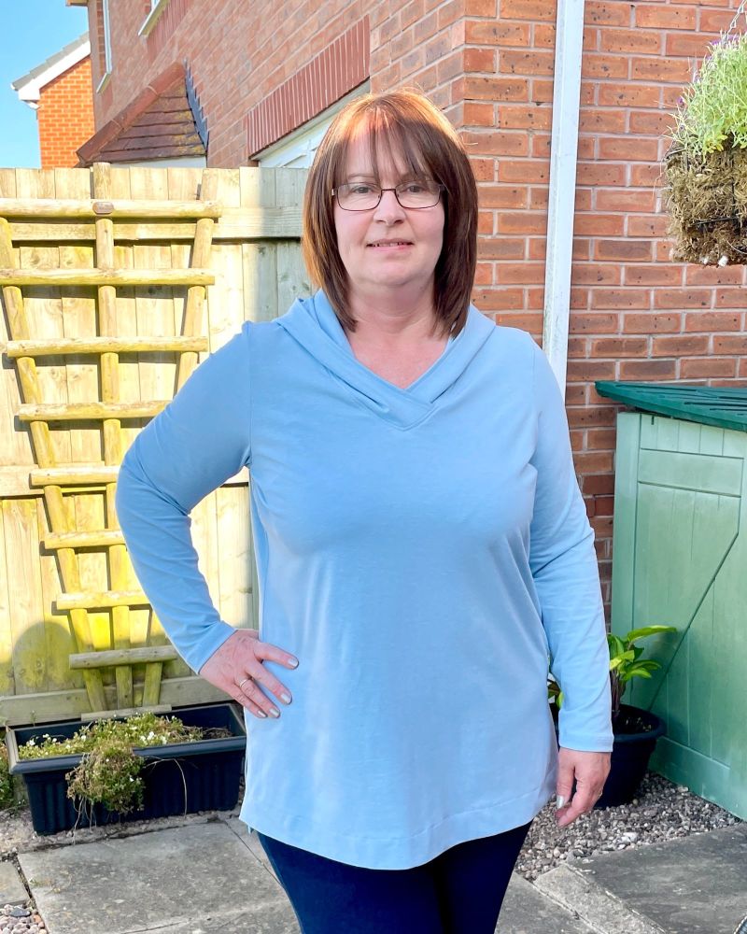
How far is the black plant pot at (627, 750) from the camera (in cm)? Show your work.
Edges: (644, 710), (604, 809)
Physical span ≈ 37.5 cm
Span in the image = √((644 - 604)² + (809 - 710)²) = 107 px
Focal length ≈ 980 px
Depth = focal length × physical span / span in the image = 980 × 37.5 / 107 = 343.5 cm
